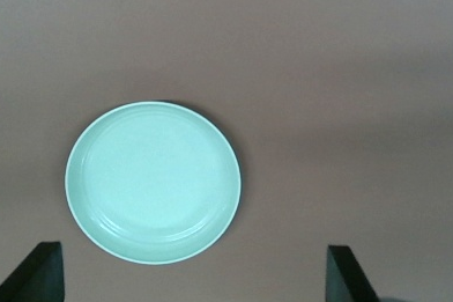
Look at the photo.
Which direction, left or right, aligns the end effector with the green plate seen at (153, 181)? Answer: Left.
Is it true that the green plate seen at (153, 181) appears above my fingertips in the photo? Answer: Yes.
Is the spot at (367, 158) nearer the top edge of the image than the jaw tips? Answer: Yes.
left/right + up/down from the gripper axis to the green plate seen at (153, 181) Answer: 7.5 cm to the left and 8.8 cm down.
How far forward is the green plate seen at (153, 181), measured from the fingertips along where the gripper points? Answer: 36.0 cm.
